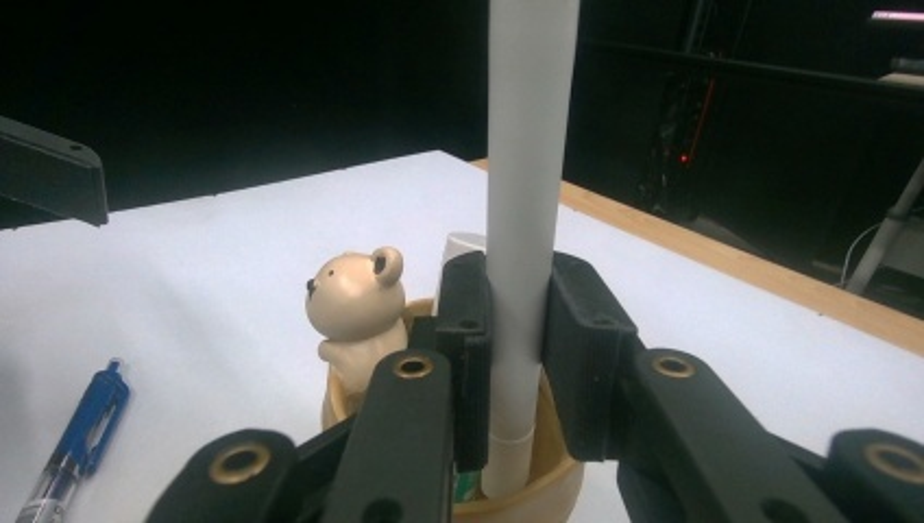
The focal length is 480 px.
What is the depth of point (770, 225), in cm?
164.1
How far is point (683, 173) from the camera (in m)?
1.94
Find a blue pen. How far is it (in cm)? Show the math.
Location: (73, 447)
Edge pixels: (62, 438), (100, 458)
Apparent size = √((100 - 62)² + (458 - 438)²) = 43 px
Real size ≈ 1.6 cm
Depth = focal length · real size / apparent size = 480 · 1.6 / 43 = 17.9 cm
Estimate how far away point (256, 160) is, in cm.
103.6
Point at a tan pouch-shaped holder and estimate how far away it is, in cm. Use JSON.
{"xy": [545, 484], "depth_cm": 9.0}
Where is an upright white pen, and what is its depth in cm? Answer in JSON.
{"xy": [524, 205], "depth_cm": 7.6}
